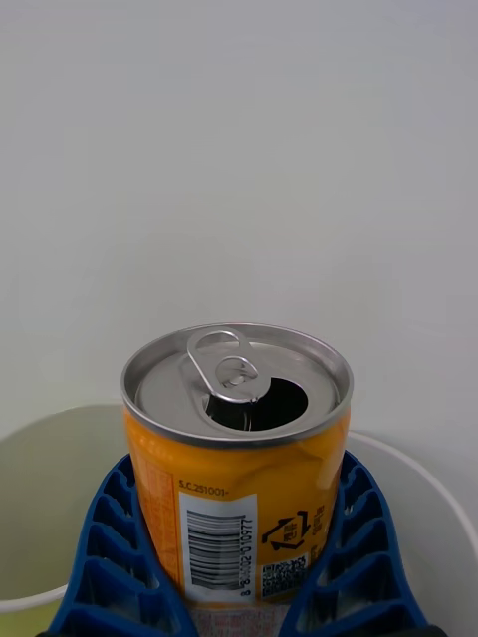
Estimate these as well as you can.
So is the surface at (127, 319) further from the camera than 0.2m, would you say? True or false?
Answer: true
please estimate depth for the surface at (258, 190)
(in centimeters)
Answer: About 27.7cm from the camera.
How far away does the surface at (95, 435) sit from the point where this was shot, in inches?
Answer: The surface at (95, 435) sits about 16.0in away.
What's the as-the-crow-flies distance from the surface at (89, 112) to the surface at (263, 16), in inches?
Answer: Approximately 5.6in.
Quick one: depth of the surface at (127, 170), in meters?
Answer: Around 0.301m.
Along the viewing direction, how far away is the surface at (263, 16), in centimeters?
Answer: Around 23.8cm.
